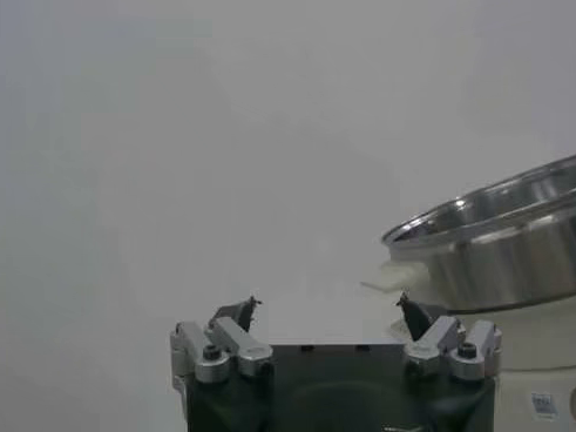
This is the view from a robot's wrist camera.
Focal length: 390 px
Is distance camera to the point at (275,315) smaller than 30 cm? No
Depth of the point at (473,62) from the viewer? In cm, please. 72 cm
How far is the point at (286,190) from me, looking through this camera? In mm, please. 675 mm
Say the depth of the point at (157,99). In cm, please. 66 cm
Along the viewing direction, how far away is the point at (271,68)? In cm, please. 68 cm
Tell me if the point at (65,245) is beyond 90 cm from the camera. No
